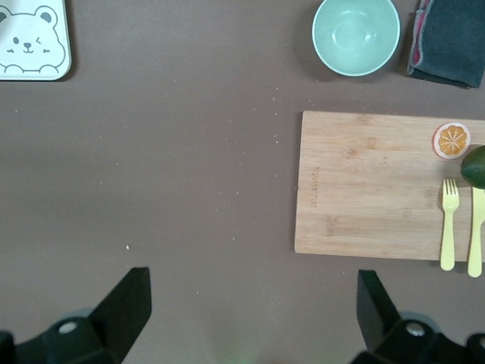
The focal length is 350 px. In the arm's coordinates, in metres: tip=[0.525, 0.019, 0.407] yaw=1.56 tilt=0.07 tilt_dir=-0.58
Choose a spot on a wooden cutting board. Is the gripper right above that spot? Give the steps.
Wooden cutting board: pixel (378, 185)
Where the gripper would land: (281, 142)
Gap right in the image ≈ 0.156 m
Gap up in the image ≈ -0.069 m
Image right, in the arm's axes = (cos(yaw), sin(yaw)) = (cos(1.56), sin(1.56)) = (0.011, 1.000)
Image up, in the arm's axes = (-sin(yaw), cos(yaw)) = (-1.000, 0.011)
Move = gap right * image right + gap up * image up = 0.156 * (0.011, 1.000) + (-0.069) * (-1.000, 0.011) = (0.071, 0.155) m
Goal = tip + move = (0.525, 0.019) + (0.071, 0.155) = (0.596, 0.174) m
Distance to move = sqrt(0.071^2 + 0.155^2) = 0.170 m
Lined up (within 0.02 m)? 0.170 >= 0.02, so no
